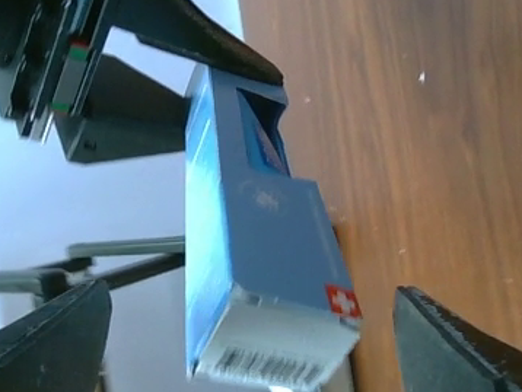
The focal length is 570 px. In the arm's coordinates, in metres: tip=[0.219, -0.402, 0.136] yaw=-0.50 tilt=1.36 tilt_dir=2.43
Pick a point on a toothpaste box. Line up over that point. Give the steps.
Toothpaste box: pixel (270, 302)
Where the gripper would land: (321, 284)
Gap right in the image ≈ 0.013 m (measured parallel to the ground, though from here the point appears left of the landing spot)
Gap up in the image ≈ 0.011 m (measured parallel to the ground, though from here the point appears below the landing spot)
Image right, in the arm's axes = (cos(yaw), sin(yaw)) = (cos(-0.50), sin(-0.50)) = (0.878, -0.479)
Image up, in the arm's axes = (-sin(yaw), cos(yaw)) = (0.479, 0.878)
Move = gap right · image right + gap up · image up = 0.013 · (0.878, -0.479) + 0.011 · (0.479, 0.878) = (0.017, 0.003) m
Goal = tip + move = (0.219, -0.402) + (0.017, 0.003) = (0.236, -0.399) m
Distance to move = √(0.017² + 0.003²) = 0.017 m
Lined up before the move (within 0.02 m)? 0.017 < 0.02, so yes
